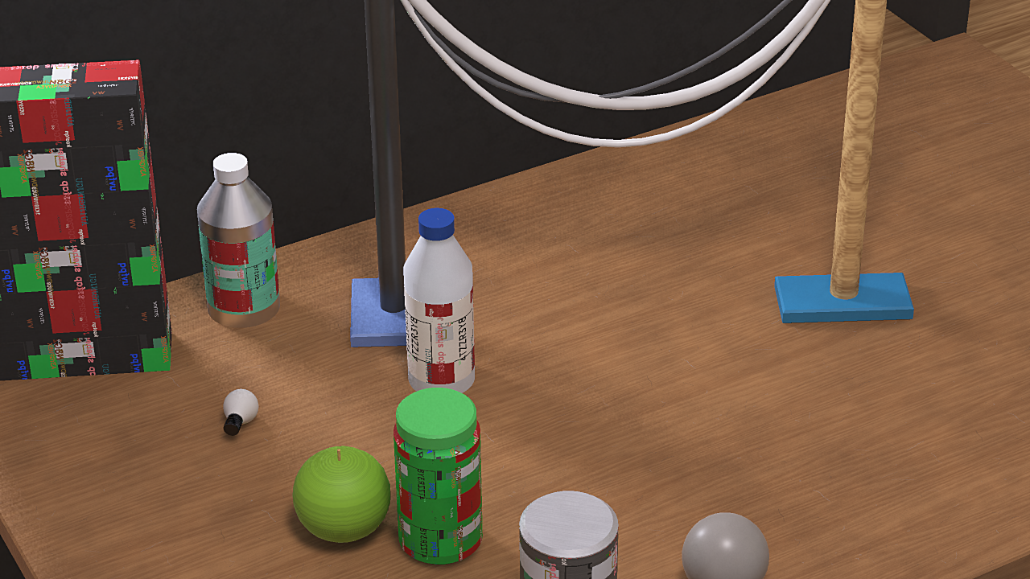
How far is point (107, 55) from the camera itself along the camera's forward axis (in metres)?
2.22

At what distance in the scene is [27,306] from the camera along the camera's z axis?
2.02m

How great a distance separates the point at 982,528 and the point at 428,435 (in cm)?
46.7

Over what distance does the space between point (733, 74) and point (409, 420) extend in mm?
434

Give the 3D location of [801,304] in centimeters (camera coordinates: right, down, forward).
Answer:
(26.0, 1.4, 212.0)

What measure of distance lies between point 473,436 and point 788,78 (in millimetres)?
1010

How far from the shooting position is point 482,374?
2065mm

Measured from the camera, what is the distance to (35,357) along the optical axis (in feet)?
6.73

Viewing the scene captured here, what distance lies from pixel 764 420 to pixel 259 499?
43.8cm

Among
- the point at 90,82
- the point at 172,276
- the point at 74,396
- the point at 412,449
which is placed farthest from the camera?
the point at 172,276

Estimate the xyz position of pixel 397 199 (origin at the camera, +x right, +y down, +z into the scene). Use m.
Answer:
(-0.102, -0.079, 2.046)

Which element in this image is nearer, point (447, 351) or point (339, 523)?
point (339, 523)

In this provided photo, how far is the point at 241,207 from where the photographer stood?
6.754ft

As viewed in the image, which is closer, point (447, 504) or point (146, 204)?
point (447, 504)

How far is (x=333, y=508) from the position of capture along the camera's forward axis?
184.4cm

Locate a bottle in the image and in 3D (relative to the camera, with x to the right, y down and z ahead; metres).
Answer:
(439, 307), at (-0.064, 0.015, 1.981)

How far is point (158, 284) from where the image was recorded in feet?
6.62

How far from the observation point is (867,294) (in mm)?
2131

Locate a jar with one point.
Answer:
[438, 475]
